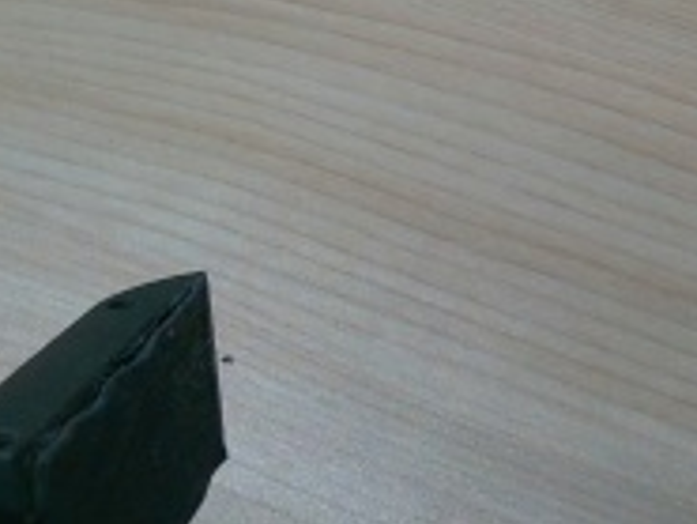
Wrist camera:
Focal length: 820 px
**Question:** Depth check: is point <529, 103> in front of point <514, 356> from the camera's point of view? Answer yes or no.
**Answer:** No.

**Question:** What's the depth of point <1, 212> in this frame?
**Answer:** Around 17.4 cm.

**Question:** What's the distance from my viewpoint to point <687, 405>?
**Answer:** Around 12.8 cm.

